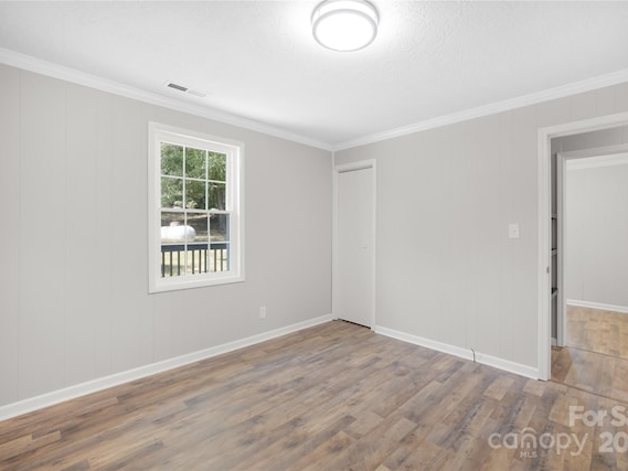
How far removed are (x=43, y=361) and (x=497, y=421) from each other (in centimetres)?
337

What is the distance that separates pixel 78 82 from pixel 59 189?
2.87 ft

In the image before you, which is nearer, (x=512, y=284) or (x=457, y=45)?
(x=457, y=45)

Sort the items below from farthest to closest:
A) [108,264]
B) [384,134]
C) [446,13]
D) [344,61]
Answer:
[384,134] → [108,264] → [344,61] → [446,13]

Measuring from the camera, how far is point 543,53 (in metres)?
2.14

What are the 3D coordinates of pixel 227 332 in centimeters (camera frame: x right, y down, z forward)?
(-94, 107, 355)

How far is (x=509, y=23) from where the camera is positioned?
184 cm

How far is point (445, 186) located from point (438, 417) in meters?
2.29

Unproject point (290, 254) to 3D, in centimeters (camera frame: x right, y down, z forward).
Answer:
(-29, 25, 416)

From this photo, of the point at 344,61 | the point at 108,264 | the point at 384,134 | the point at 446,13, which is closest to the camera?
the point at 446,13

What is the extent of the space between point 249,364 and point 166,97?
2.70 metres

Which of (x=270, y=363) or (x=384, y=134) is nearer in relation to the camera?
(x=270, y=363)

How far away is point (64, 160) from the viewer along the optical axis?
2591 millimetres

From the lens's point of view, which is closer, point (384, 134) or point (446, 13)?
point (446, 13)

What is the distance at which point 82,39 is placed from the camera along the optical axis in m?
2.16

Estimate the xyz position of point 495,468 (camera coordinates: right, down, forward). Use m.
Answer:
(1.03, 1.32, 1.74)

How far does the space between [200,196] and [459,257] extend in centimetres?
287

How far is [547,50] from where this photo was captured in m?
2.10

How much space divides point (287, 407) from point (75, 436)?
1387 mm

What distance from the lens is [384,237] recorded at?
404 cm

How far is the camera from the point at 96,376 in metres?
2.73

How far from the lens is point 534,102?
2799 mm

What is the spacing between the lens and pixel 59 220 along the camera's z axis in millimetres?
2558
